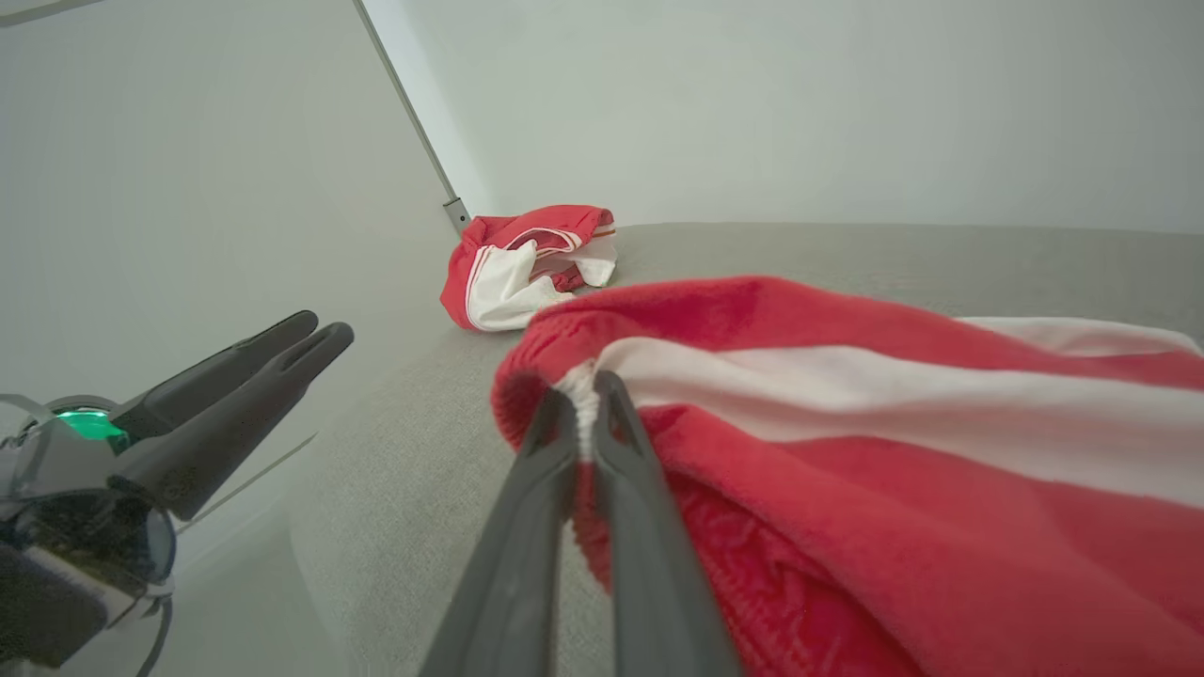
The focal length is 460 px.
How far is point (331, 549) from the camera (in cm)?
29.9
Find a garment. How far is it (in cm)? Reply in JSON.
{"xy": [532, 255], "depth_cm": 41.5}
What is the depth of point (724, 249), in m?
0.411
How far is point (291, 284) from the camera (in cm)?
90.3
